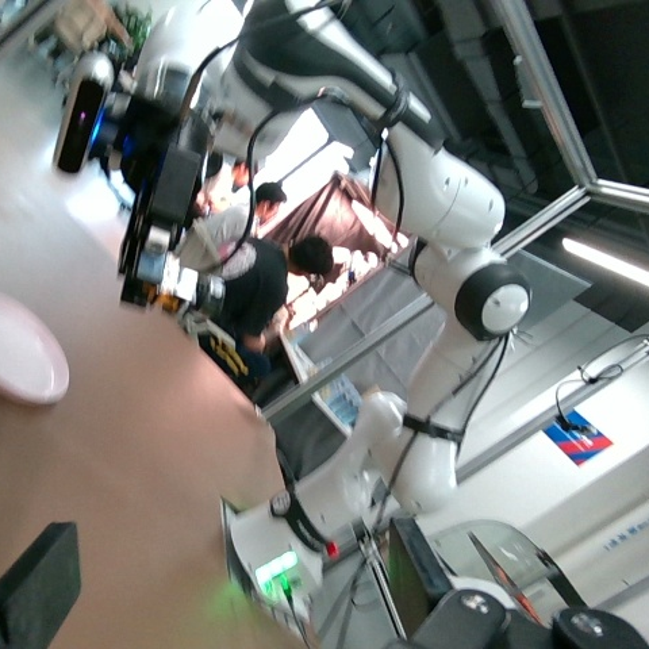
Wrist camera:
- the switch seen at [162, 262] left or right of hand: Left
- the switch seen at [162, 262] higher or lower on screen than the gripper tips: Higher
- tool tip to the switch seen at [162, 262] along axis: 28 cm
